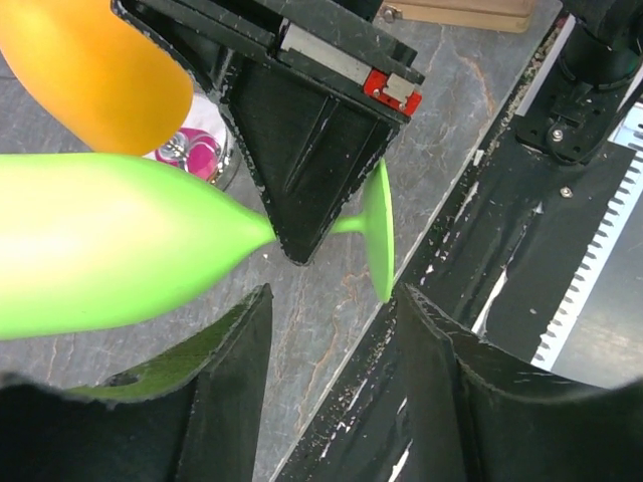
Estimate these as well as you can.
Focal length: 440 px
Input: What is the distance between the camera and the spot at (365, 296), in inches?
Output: 16.0 inches
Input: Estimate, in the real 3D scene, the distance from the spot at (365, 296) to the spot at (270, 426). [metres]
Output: 0.147 metres
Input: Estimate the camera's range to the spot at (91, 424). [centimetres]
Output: 4.5 centimetres
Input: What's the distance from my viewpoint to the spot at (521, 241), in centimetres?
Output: 37.7 centimetres
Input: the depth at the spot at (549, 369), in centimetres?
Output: 34.6 centimetres
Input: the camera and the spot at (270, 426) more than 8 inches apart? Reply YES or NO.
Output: YES
